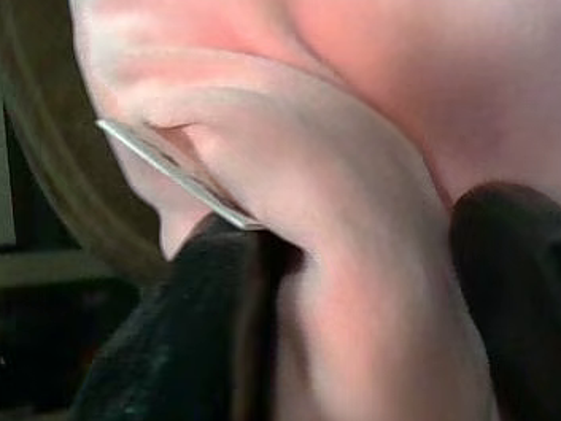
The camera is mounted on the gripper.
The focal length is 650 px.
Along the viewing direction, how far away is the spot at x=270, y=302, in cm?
7.7 cm
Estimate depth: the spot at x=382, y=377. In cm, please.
7.4 cm
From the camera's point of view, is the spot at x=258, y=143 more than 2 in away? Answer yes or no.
Yes
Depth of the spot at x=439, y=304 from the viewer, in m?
0.079 m
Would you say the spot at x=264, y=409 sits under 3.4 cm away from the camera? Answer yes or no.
No
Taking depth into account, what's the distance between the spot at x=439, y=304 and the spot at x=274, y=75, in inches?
1.6 in
